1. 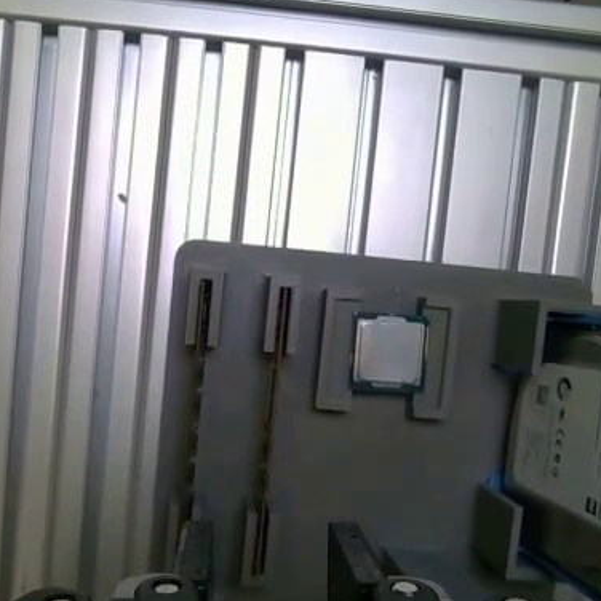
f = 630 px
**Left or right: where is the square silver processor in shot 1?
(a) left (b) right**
b

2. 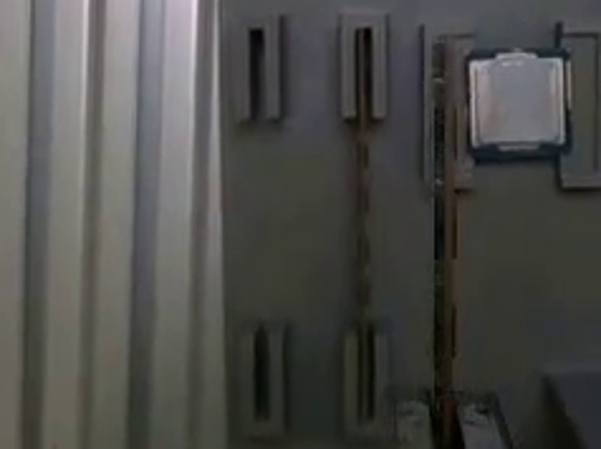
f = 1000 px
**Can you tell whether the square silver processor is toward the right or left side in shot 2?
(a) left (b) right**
b

